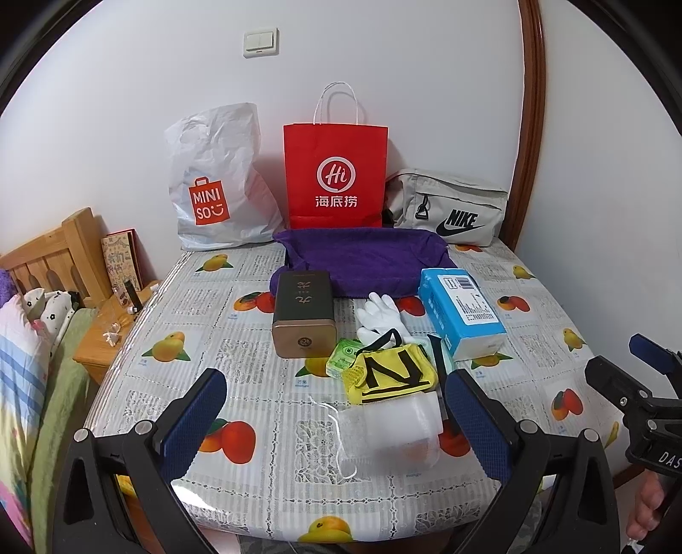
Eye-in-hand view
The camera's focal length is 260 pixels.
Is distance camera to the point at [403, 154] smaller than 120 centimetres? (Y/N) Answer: Y
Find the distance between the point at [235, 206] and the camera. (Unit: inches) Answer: 19.3 inches
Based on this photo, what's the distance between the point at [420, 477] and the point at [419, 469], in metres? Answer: 0.010 metres
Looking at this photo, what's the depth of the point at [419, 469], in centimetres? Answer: 22.7 centimetres
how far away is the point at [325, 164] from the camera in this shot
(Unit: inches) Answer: 20.8 inches
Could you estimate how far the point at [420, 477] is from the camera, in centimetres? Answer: 21.9 centimetres
